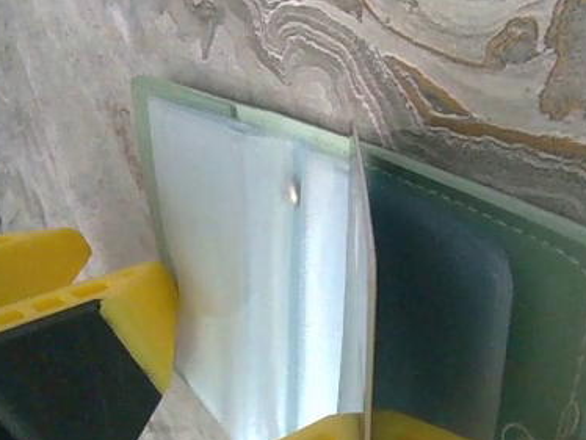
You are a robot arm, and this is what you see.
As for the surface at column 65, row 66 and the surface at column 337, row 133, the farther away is the surface at column 65, row 66.
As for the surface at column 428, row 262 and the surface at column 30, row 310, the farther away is the surface at column 30, row 310.
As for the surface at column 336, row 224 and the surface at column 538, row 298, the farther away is the surface at column 336, row 224.
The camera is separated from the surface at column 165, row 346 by 19.1 centimetres.
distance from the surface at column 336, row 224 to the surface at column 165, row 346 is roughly 8.9 centimetres
